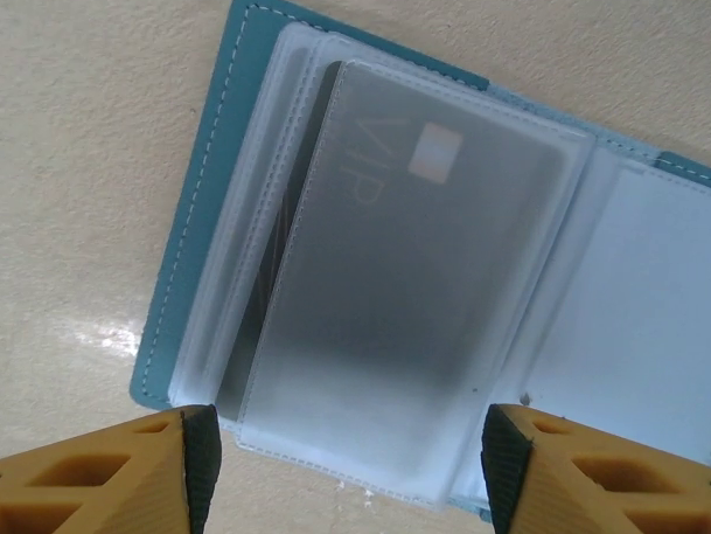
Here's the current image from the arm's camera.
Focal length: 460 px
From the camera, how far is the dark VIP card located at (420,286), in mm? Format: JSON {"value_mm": 108}
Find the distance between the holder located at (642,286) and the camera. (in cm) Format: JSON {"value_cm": 11.2}
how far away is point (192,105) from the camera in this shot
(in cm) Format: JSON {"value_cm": 10.6}
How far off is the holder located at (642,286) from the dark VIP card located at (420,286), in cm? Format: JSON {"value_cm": 5.5}
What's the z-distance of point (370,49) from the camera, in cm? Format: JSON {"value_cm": 10.0}
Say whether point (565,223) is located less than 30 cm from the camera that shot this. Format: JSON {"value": true}
